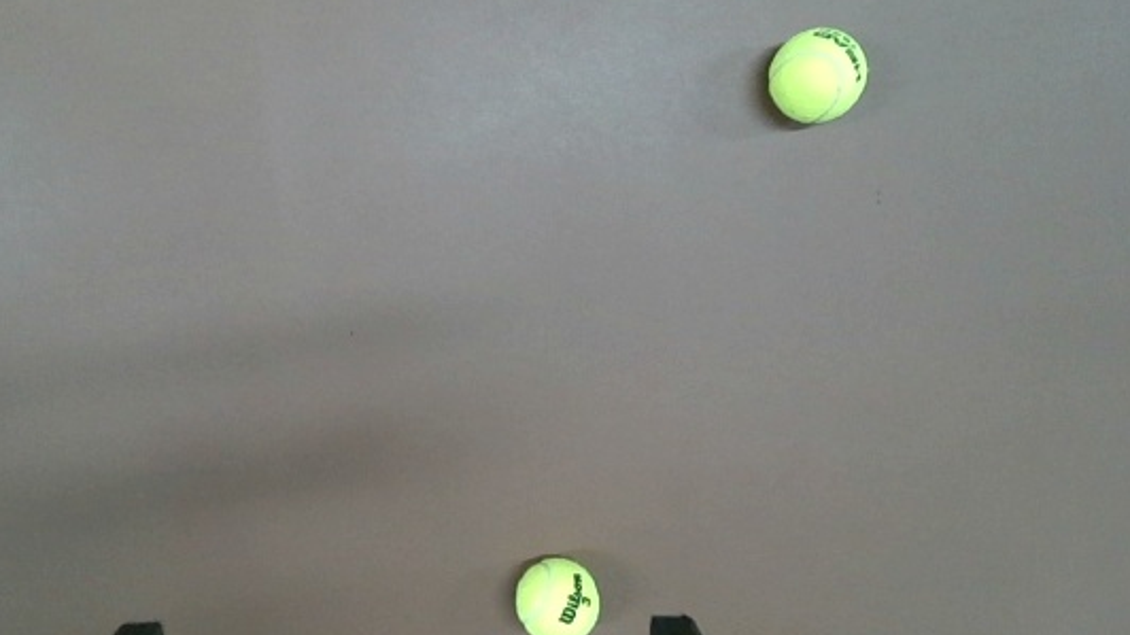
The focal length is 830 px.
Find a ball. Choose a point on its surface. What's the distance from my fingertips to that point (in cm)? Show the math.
Where the fingertips would meet: pixel (409, 631), depth ≈ 16.4 cm
Ball: pixel (820, 69), depth ≈ 57.3 cm
Forward = object depth - fingertip depth = 57.3 - 16.4 = 40.9 cm
Right of the fingertips ≈ 26.1 cm
Down from the fingertips ≈ -24.5 cm
Straight-line distance = sqrt(forward^2 + right^2 + down^2) = sqrt(40.9^2 + 26.1^2 + (-24.5)^2) = 54.4 cm
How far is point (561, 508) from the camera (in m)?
0.692
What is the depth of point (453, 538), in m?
0.696
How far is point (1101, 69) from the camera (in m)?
0.629
